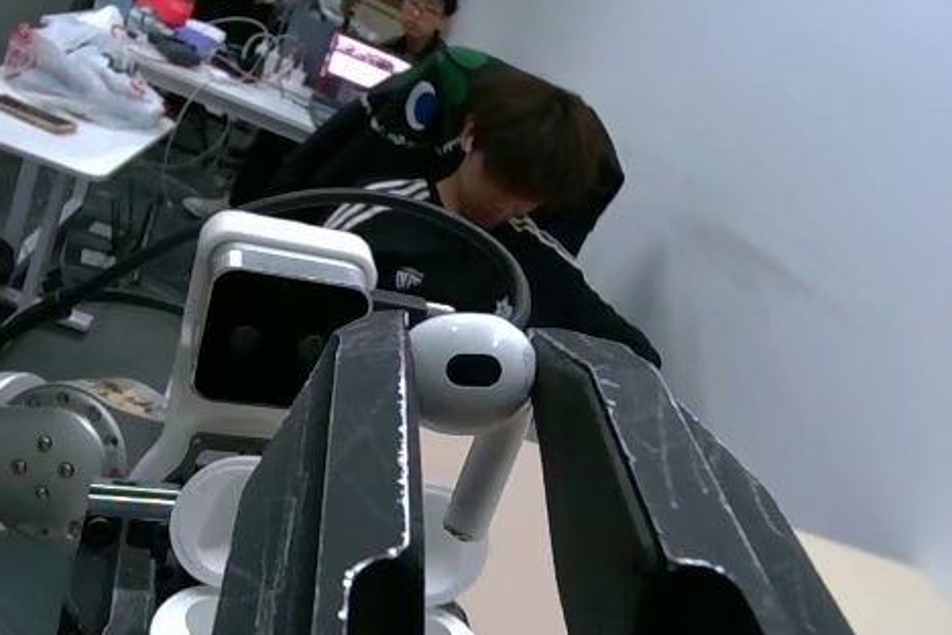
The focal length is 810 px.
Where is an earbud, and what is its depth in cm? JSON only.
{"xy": [472, 359], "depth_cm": 9.0}
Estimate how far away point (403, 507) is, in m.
0.062
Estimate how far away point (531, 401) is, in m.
0.095
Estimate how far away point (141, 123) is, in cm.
168.2
